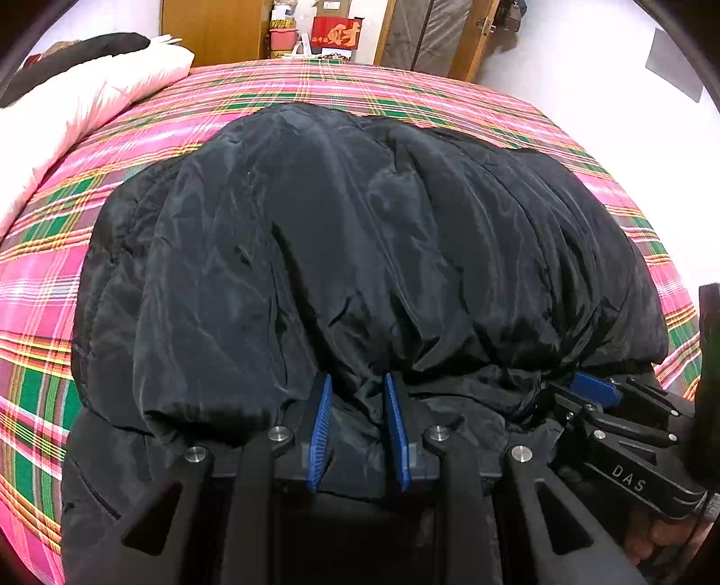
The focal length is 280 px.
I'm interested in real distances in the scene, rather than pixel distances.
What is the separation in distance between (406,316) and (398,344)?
0.01 meters

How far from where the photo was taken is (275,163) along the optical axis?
11.6 cm

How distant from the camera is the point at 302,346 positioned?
109 millimetres

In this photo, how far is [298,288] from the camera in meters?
0.11

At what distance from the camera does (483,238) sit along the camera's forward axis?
0.377 feet

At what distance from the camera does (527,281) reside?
0.12 metres

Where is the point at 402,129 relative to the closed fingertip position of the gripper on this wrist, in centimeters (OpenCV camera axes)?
(2.7, -13.8, 0.3)

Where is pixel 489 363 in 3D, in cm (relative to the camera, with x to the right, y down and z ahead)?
(6.8, 2.8, 12.7)

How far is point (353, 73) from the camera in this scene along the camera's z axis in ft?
1.90

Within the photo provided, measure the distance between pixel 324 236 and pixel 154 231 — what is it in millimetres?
85

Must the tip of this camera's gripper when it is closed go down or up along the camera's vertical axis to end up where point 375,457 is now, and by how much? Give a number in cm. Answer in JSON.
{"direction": "down", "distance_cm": 2.4}

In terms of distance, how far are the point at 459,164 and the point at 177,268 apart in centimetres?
14.2

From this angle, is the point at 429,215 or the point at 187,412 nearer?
the point at 187,412

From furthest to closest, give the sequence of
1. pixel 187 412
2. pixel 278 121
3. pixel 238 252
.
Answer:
pixel 278 121 > pixel 238 252 > pixel 187 412

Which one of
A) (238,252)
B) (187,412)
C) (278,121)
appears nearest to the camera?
(187,412)

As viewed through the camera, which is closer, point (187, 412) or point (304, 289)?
point (187, 412)

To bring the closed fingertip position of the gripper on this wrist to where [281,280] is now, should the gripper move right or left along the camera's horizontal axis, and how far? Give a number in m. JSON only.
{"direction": "left", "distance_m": 0.030}

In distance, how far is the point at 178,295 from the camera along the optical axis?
0.280 ft

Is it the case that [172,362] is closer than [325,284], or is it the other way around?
[172,362]

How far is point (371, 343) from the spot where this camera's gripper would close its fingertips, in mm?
29

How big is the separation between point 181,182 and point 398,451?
0.14 metres

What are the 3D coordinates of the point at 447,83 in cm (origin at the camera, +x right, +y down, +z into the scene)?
(32.3, -79.8, 69.3)

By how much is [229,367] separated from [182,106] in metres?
0.58

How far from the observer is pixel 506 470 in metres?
0.06

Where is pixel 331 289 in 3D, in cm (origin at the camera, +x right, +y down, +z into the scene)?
(-1.0, -0.8, 10.9)

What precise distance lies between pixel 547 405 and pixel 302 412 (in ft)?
0.45

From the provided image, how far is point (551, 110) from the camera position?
108.0 centimetres
